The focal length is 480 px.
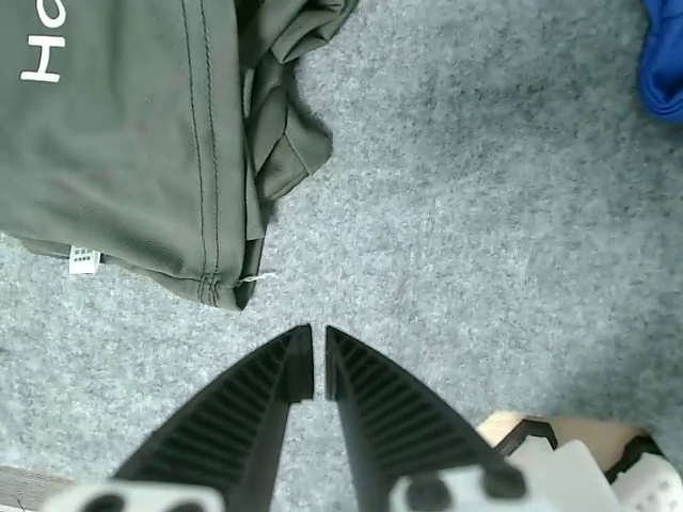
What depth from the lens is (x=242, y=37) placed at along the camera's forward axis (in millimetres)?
181

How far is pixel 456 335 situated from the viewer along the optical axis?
0.775 ft

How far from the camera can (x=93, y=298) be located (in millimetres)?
258

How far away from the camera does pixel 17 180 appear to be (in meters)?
0.193

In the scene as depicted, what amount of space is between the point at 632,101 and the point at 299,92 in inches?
5.58

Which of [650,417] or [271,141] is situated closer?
[271,141]

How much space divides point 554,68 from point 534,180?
0.047m

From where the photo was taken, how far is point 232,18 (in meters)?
0.163

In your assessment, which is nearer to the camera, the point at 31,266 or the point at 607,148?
the point at 607,148

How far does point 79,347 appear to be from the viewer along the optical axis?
0.875 feet

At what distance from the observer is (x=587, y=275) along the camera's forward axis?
0.222 meters

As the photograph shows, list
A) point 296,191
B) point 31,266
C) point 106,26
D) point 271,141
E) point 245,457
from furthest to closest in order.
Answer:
1. point 31,266
2. point 296,191
3. point 271,141
4. point 106,26
5. point 245,457

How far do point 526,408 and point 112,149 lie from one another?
220 mm

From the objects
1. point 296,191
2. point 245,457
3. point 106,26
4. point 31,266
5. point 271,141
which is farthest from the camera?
point 31,266

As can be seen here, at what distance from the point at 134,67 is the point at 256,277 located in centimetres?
10.6

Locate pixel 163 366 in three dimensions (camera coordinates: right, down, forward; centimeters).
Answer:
(-9.6, 6.0, 26.3)

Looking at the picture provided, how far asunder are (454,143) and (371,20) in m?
0.063

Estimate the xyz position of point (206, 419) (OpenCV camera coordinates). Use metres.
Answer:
(-0.026, 0.031, 0.093)

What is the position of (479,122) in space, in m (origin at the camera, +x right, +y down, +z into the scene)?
(0.061, -0.059, 0.211)

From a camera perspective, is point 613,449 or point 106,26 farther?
point 613,449

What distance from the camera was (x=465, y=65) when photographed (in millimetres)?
206

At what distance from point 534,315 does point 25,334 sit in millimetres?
270

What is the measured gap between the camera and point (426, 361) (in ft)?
0.794
